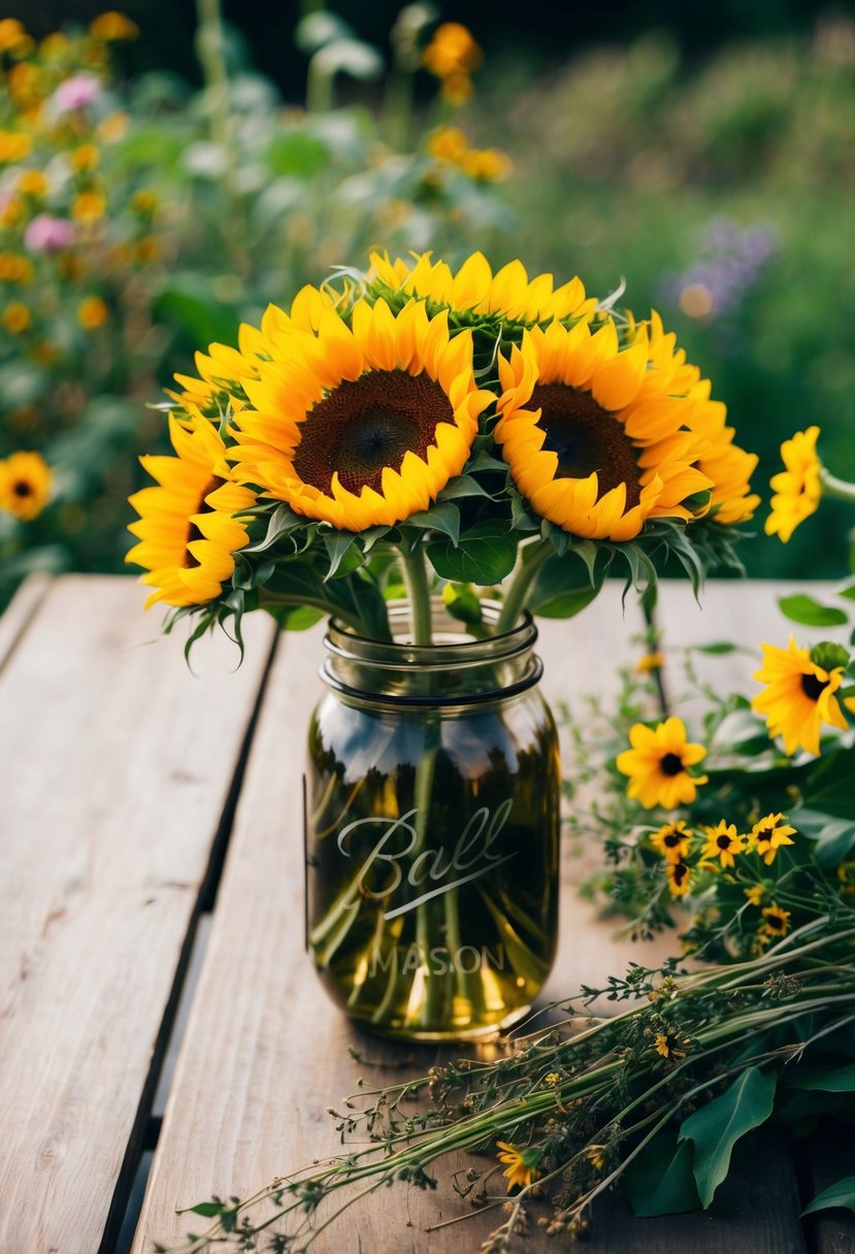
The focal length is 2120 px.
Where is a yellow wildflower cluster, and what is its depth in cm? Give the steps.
Pixel: (726, 858)
Endpoints: (649, 835), (789, 915)
Size in pixels = √((789 − 649)² + (915 − 835)²) = 161 px
Actual size ≈ 6.4 cm
Depth = focal length × actual size / size in pixels = 2120 × 6.4 / 161 = 84.3 cm
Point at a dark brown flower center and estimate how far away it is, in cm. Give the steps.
Pixel: (368, 429)
Endpoints: (295, 469), (441, 389)
Size in pixels = √((441 − 295)² + (469 − 389)²) = 166 px
Actual size ≈ 6.1 cm
Depth = focal length × actual size / size in pixels = 2120 × 6.1 / 166 = 77.9 cm
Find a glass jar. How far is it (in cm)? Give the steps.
Pixel: (434, 829)
Endpoints: (430, 1040), (437, 599)
Size in pixels = √((437 − 430)² + (1040 − 599)²) = 441 px
Actual size ≈ 17.4 cm
Depth = focal length × actual size / size in pixels = 2120 × 17.4 / 441 = 83.6 cm
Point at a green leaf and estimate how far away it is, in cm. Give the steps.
Pixel: (726, 1126)
Endpoints: (698, 1195), (761, 1071)
Size in pixels = √((761 − 698)² + (1195 − 1071)²) = 139 px
Actual size ≈ 5.1 cm
Depth = focal length × actual size / size in pixels = 2120 × 5.1 / 139 = 77.8 cm
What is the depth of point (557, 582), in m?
0.848
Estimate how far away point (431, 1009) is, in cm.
85.1
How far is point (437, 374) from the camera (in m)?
0.772
